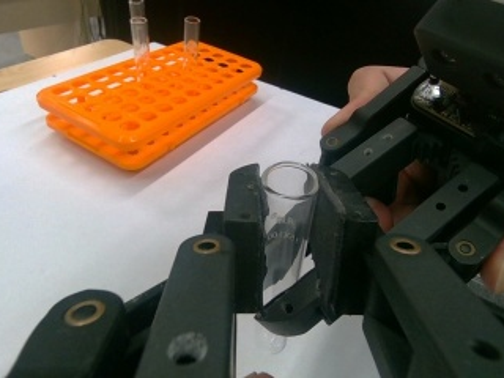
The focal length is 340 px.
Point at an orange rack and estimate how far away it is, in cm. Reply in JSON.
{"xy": [128, 117], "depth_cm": 31.4}
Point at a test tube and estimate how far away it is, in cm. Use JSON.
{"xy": [137, 21], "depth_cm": 31.9}
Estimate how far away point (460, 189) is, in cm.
11.3
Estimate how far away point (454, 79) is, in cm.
11.4
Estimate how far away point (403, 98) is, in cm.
13.9
